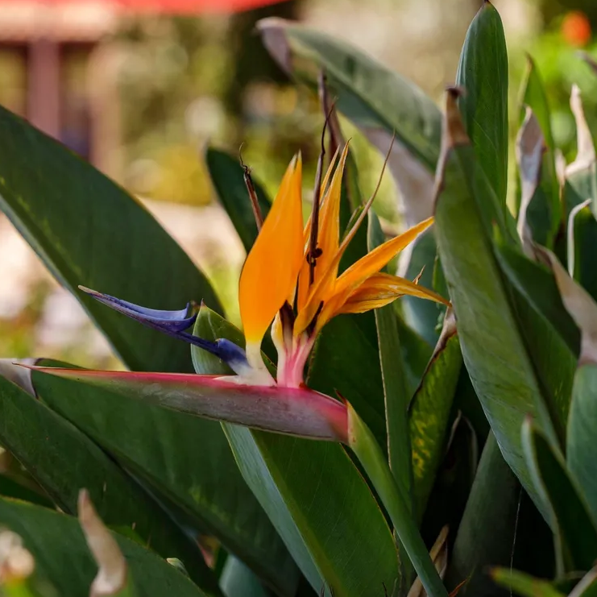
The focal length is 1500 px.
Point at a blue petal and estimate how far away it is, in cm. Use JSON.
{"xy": [175, 327], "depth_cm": 92.3}
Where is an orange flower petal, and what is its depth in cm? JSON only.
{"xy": [274, 259], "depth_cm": 89.4}
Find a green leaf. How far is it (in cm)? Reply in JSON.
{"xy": [484, 304], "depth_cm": 93.3}
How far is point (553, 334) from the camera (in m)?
0.965
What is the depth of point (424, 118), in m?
1.328
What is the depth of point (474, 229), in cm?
88.2
